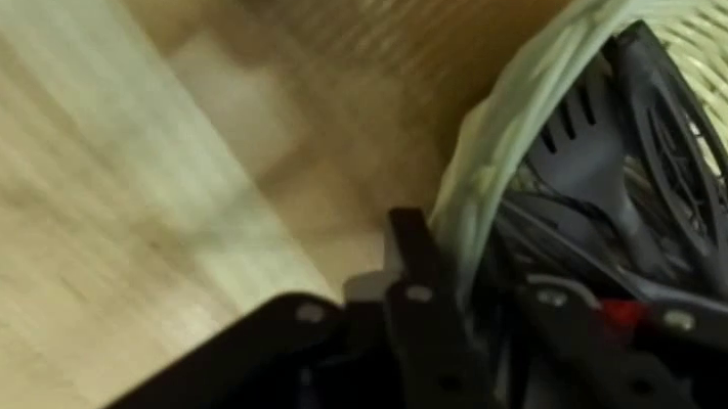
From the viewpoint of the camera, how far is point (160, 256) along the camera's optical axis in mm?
205

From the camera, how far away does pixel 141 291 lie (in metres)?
0.210

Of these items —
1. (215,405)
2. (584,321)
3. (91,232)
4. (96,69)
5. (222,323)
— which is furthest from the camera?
(222,323)

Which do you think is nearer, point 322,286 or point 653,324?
point 653,324

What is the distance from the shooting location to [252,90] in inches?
7.30

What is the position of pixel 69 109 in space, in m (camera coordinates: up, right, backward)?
(0.023, -0.071, -0.174)

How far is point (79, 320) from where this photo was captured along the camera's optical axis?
0.209 meters

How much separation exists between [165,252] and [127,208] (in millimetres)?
18

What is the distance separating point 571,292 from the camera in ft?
0.434

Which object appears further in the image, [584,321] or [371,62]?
[371,62]

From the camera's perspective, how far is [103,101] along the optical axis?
0.176m

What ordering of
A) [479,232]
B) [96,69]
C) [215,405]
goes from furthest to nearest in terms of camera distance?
[96,69], [479,232], [215,405]

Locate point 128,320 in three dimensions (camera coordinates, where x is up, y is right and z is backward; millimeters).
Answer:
(-34, -68, -214)

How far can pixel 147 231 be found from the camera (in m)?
0.199

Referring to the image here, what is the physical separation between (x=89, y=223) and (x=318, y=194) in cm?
6.2

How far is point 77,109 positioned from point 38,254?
44 millimetres

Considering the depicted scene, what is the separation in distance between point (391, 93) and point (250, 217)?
0.052 metres

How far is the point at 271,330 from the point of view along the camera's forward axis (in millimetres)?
113

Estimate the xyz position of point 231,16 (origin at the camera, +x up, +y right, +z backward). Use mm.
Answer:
(44, -31, -173)

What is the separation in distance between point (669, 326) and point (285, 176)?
0.109m

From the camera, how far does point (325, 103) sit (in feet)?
0.635

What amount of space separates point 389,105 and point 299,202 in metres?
0.037

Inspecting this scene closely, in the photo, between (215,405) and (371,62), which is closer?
(215,405)
